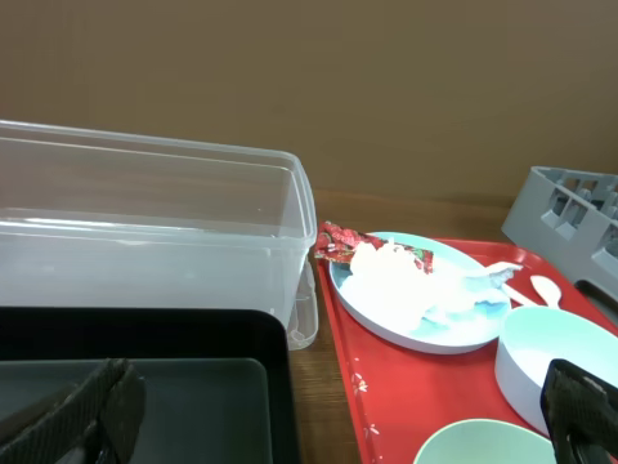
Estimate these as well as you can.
left/right distance from the fingertips to the red tray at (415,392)
Measure in meters.
=> Right: 0.055 metres
Find the left/right offset of the light blue plate at (435,339) relative to the tips of the gripper. Measure in meters.
=> Right: 0.083 metres
Estimate how far the pale green bowl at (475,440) sits to the left or right of the gripper tips. Measure in meters.
=> Right: 0.080 metres
